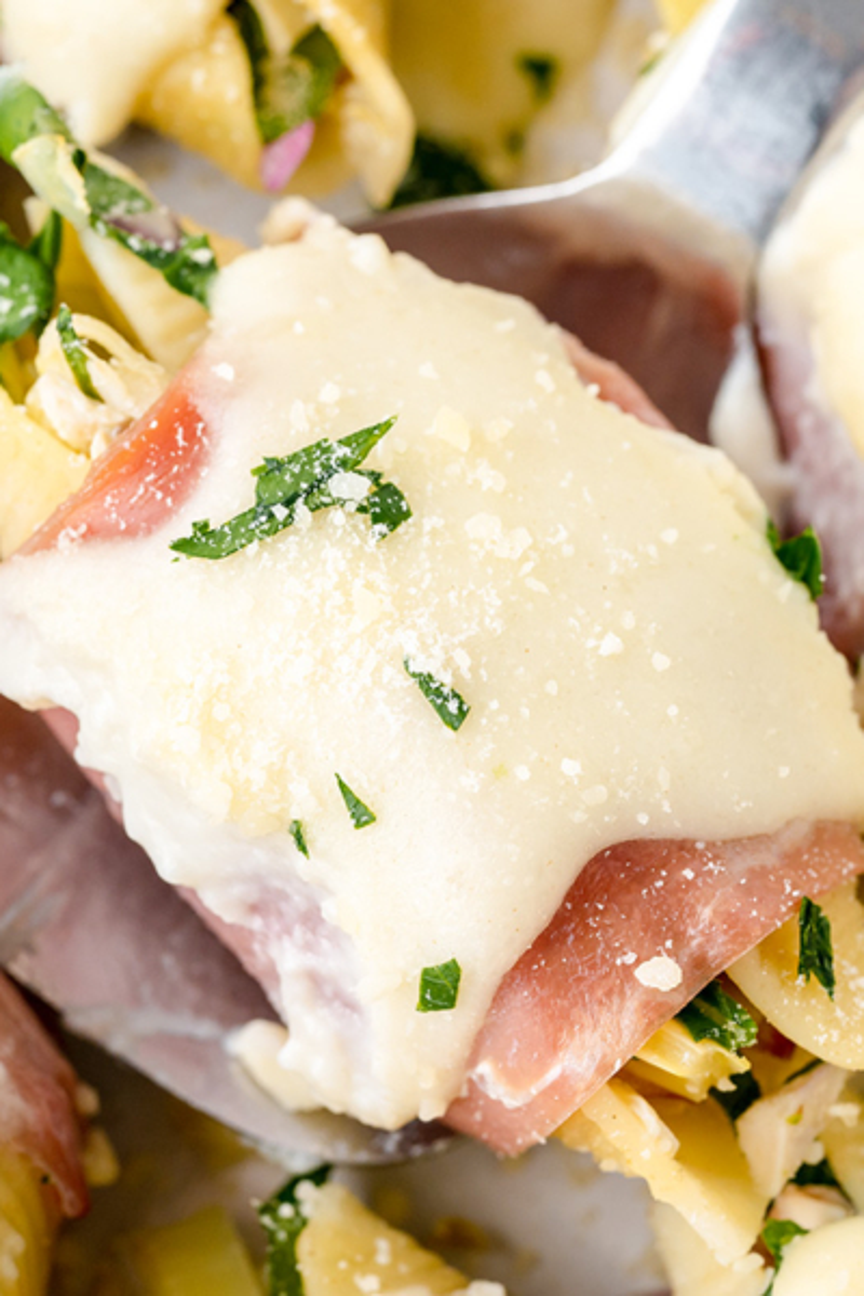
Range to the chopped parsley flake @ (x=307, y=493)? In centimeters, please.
18.0 cm

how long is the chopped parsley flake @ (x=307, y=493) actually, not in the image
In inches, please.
0.9 in

